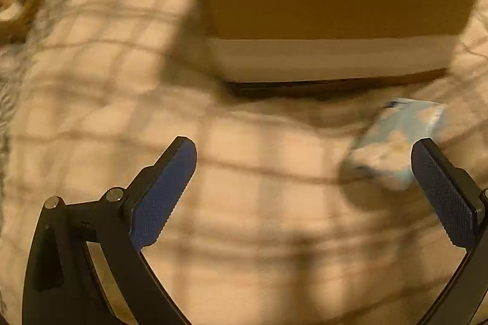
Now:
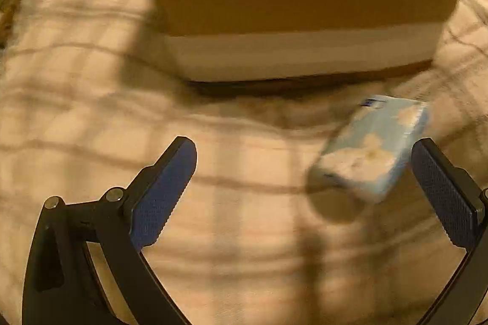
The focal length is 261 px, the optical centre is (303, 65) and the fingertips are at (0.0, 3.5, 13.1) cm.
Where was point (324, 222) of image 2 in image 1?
[354, 209]
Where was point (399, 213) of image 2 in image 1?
[420, 201]
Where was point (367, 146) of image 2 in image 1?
[393, 141]
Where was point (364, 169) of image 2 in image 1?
[391, 160]
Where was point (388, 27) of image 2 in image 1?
[411, 38]
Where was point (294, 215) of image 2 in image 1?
[327, 203]
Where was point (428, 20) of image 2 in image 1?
[444, 32]
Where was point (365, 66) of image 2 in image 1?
[387, 72]
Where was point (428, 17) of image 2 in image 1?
[444, 30]
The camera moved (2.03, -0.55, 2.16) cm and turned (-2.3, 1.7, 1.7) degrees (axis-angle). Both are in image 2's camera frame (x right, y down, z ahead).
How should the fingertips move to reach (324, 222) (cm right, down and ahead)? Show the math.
In image 1: (354, 209)
Lens distortion: large, but it has little effect on this depth
Corrected for the turn = (354, 209) rotated by (2.3, -1.7, -1.7) degrees = (349, 193)
Shift in y = 193 − 222 = -29 px
Pixels from centre = 193 − 65 = 128 px
Depth = (focal length × move down − pixels from centre × move ahead) ÷ shift = (261 × (-0.55) − 128 × 2.16) ÷ (-29) = (-143.55 − 276.48) ÷ (-29) = -420.03 ÷ (-29) = 14.5 cm
Right of the camera ≈ 1.4 cm
Down from the camera ≈ 10.0 cm
Offset = (right, down, depth) − fingertips = (1.4, 10.0, 14.5) − (0.0, 3.5, 13.1) = (1.4, 6.5, 1.4) cm
Is that point where the fingertips would close? no
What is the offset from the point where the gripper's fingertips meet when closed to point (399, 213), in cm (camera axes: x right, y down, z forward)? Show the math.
In image 1: (420, 201)
Lens distortion: large, but it has little effect on this depth
Corrected for the turn = (420, 201) rotated by (2.3, -1.7, -1.7) degrees = (412, 183)
Shift in y = 183 − 213 = -30 px
Pixels from centre = 183 − 65 = 118 px
Depth = (focal length × move down − pixels from centre × move ahead) ÷ shift = (261 × (-0.55) − 118 × 2.16) ÷ (-30) = (-143.55 − 254.88) ÷ (-30) = -398.43 ÷ (-30) = 13.3 cm
Right of the camera ≈ 5.9 cm
Down from the camera ≈ 9.0 cm
Offset = (right, down, depth) − fingertips = (5.9, 9.0, 13.3) − (0.0, 3.5, 13.1) = (5.9, 5.5, 0.2) cm
Is that point where the fingertips would close? no
